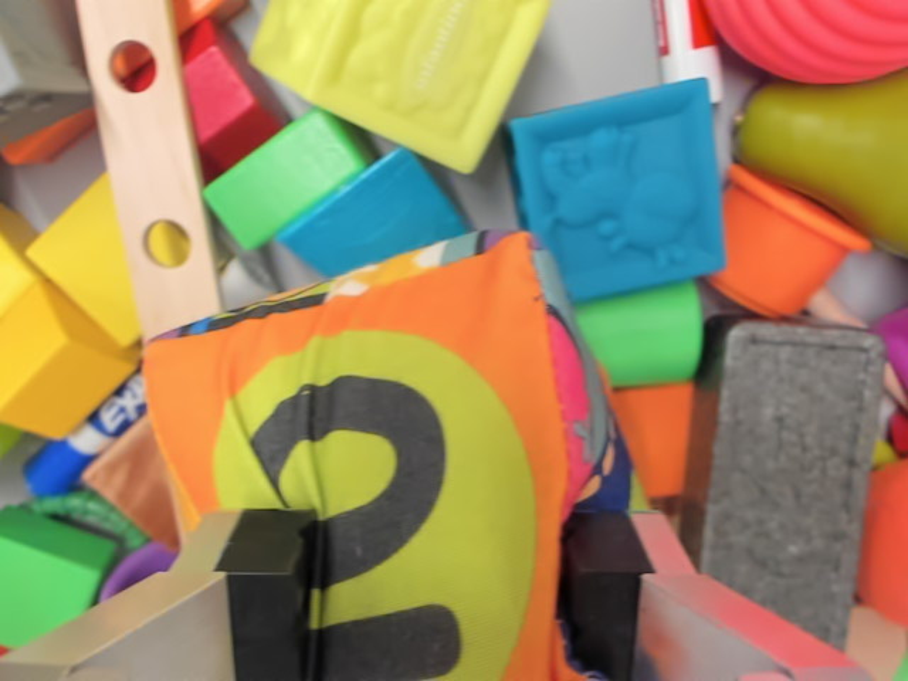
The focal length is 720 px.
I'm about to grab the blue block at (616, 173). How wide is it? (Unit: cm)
Approximately 5.7 cm

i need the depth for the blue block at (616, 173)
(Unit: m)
Approximately 0.205 m

